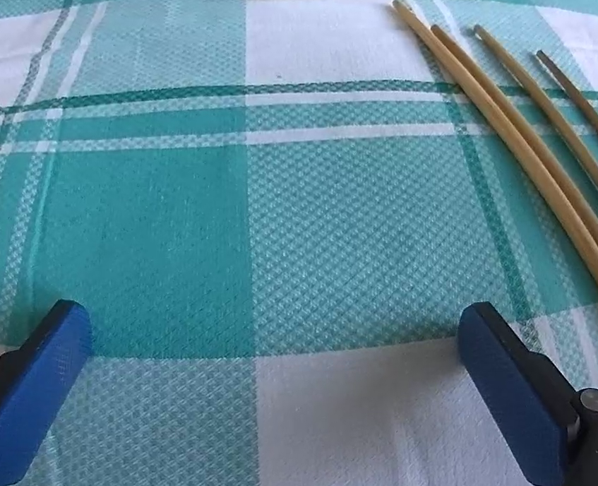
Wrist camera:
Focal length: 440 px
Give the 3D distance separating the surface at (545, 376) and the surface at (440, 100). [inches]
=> about 4.5 inches
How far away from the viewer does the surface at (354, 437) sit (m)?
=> about 0.101 metres
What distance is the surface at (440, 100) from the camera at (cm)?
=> about 15.7 centimetres
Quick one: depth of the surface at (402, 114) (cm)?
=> about 15.2 centimetres
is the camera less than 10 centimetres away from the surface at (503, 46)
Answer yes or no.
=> no
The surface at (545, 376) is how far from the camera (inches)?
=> about 3.0 inches
